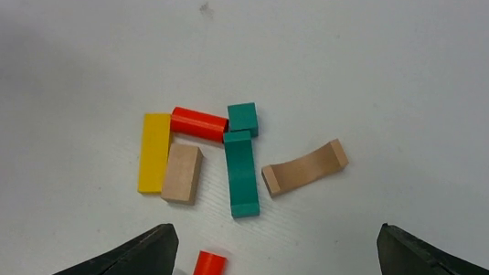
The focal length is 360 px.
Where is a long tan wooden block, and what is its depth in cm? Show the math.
Location: (287, 176)
Opposite edges: (265, 183), (343, 153)
Size in the image = sqrt((343 - 265)^2 + (183 - 153)^2) = 84 px
True size ≈ 7.5 cm
Depth = focal length * true size / size in the image = 360 * 7.5 / 84 = 32.1 cm
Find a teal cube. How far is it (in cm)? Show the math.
Location: (242, 114)
Opposite edges: (229, 121), (257, 119)
Size in the image = sqrt((257 - 229)^2 + (121 - 119)^2) = 28 px
True size ≈ 2.5 cm
Depth = focal length * true size / size in the image = 360 * 2.5 / 28 = 32.1 cm
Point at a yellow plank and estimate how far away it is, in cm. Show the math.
Location: (156, 137)
Opposite edges: (151, 193), (159, 114)
Size in the image = sqrt((159 - 151)^2 + (193 - 114)^2) = 79 px
True size ≈ 7.4 cm
Depth = focal length * true size / size in the image = 360 * 7.4 / 79 = 33.7 cm
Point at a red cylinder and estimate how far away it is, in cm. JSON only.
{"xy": [209, 268], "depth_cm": 29.7}
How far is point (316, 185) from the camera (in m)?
0.338
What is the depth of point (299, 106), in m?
0.355
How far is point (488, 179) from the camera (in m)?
0.345
